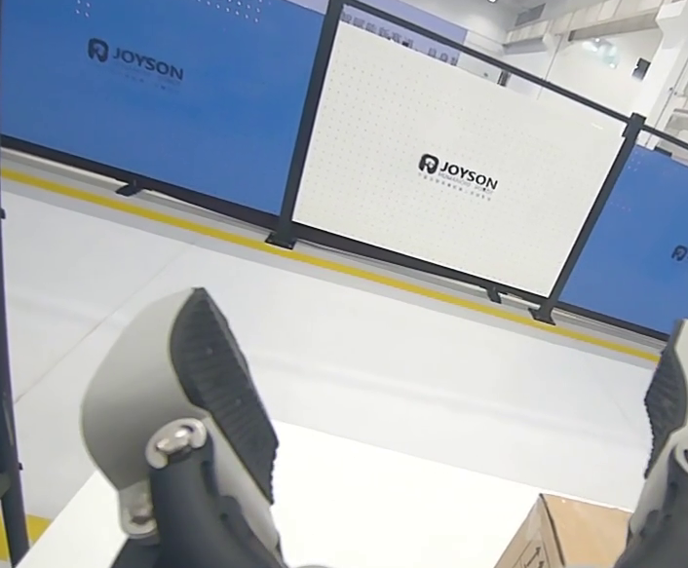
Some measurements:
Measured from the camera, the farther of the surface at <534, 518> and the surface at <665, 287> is the surface at <665, 287>.
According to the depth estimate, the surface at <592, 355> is 7.5 ft from the camera.
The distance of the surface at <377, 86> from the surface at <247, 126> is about 2.0 ft.
